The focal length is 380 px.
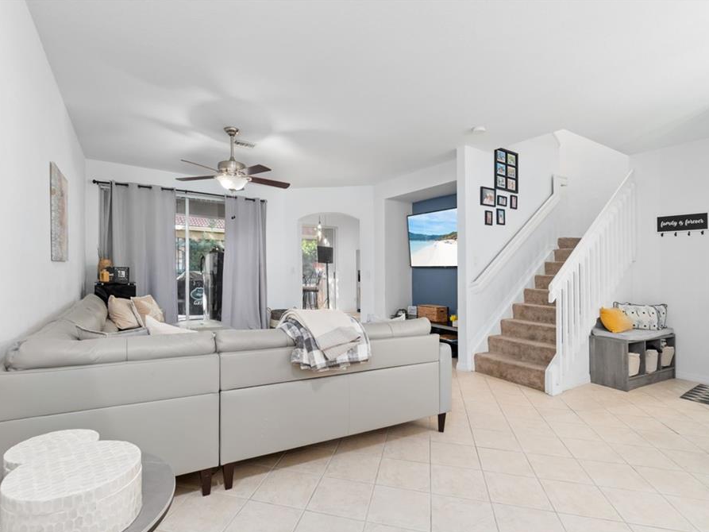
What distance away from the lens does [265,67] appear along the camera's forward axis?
2.68 m

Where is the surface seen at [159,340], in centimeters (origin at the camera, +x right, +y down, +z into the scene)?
(-97, 37, 190)

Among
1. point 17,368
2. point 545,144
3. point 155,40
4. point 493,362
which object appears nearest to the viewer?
point 17,368

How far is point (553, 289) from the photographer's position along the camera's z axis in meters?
3.65

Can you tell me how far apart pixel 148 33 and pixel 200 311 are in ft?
14.4

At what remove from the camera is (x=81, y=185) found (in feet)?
14.5

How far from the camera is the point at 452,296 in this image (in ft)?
19.4

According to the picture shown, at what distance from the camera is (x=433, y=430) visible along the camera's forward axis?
9.24 ft

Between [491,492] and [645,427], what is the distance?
5.45ft

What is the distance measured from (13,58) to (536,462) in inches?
139

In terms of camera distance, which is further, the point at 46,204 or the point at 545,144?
the point at 545,144

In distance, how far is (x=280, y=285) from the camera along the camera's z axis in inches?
259

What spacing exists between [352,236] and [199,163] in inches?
200

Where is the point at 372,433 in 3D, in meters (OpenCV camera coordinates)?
(0.13, 1.21, 2.78)

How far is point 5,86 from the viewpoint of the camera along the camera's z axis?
66.3 inches

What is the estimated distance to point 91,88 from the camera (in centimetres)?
297

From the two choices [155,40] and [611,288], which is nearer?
[155,40]

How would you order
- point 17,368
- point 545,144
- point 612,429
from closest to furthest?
point 17,368 < point 612,429 < point 545,144

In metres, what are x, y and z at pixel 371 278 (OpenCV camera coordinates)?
(0.29, 0.21, 6.51)

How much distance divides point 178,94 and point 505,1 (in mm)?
2442

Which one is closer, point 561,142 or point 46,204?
point 46,204

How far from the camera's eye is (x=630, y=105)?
3323 millimetres

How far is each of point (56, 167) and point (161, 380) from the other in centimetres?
205
